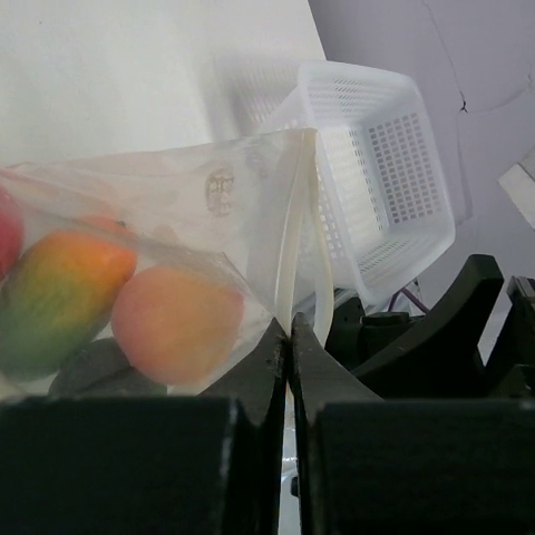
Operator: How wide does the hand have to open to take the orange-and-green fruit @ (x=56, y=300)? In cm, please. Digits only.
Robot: 5.9
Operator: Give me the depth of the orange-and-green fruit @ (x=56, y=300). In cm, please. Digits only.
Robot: 25.4
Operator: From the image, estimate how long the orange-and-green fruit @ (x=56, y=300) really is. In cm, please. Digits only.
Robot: 9.7
